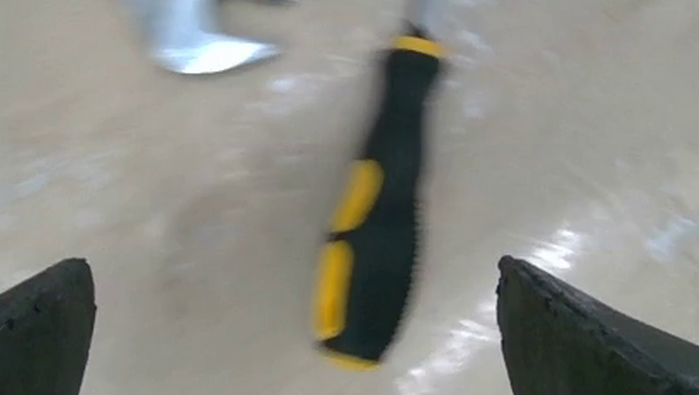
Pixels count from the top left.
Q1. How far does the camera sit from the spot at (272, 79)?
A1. 23.6 cm.

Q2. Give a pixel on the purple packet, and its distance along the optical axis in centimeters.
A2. No purple packet in view.

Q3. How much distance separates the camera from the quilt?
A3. No quilt in view.

